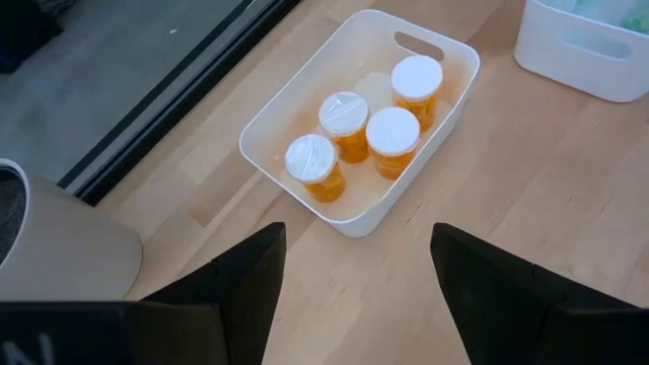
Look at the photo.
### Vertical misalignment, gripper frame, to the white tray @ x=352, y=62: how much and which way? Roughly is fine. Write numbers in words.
Sixty-one millimetres up.

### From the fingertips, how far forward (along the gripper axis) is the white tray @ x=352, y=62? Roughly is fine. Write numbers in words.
Two hundred ninety-six millimetres.

